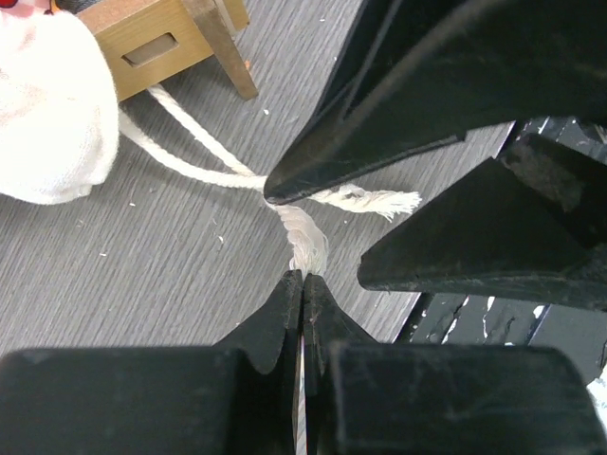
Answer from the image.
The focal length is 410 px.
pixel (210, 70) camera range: 23.6 cm.
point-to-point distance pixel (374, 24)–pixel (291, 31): 13.8 cm.
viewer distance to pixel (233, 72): 19.2 cm.
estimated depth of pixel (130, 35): 14.7 cm.
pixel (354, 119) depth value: 8.7 cm.
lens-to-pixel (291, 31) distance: 23.3 cm.
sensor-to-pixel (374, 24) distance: 11.0 cm.
